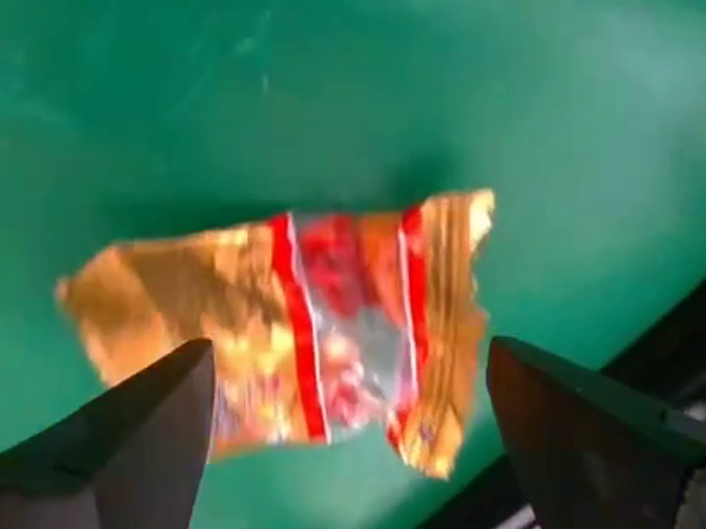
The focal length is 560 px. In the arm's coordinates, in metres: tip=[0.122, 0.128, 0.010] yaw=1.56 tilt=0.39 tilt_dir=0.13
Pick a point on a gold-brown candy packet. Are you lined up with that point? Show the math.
Gold-brown candy packet: pixel (299, 349)
Spot straight below the gripper: (361, 358)
Offset right in the picture ≈ -0.012 m
Offset up in the picture ≈ 0.001 m
Picture right, in the arm's axes = (cos(yaw), sin(yaw)) = (cos(1.56), sin(1.56)) = (0.011, 1.000)
Picture up, in the arm's axes = (-sin(yaw), cos(yaw)) = (-1.000, 0.011)
Move = offset right · picture right + offset up · picture up = -0.012 · (0.011, 1.000) + 0.001 · (-1.000, 0.011) = (-0.001, -0.012) m
New position = tip + move = (0.122, 0.128) + (-0.001, -0.012) = (0.121, 0.116) m
Distance to move = √((-0.001)² + (-0.012)²) = 0.012 m
Lined up (within 0.02 m)? 0.012 < 0.02, so yes
